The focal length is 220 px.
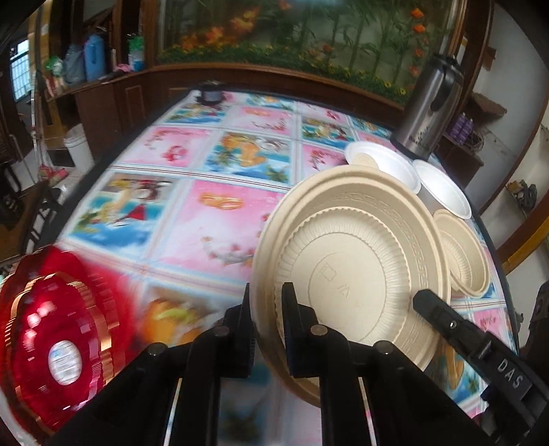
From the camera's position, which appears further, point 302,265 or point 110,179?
point 110,179

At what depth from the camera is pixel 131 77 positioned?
0.86 m

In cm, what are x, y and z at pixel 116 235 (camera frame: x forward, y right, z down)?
(19.9, -17.9, 1.2)

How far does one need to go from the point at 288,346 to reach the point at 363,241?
0.11 metres

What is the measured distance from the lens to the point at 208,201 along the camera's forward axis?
0.25 meters

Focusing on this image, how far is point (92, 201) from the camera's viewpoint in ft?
0.73

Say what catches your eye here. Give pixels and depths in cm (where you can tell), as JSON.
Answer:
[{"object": "bench", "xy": [14, 226]}, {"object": "beige plate", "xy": [353, 276], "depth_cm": 14.6}]

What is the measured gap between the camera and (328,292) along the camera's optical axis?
0.453 feet

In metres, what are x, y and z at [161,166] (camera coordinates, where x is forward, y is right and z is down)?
(0.282, -0.167, -0.086)

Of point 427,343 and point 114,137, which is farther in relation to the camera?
point 114,137

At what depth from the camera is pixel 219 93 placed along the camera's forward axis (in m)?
0.44

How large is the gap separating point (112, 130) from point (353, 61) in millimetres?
1573

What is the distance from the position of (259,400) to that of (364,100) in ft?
4.52

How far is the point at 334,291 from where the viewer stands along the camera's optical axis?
5.48 inches

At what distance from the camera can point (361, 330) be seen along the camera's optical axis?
136mm

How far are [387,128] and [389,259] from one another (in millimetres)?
607

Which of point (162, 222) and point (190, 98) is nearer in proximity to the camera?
point (162, 222)

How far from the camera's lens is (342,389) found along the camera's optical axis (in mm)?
47
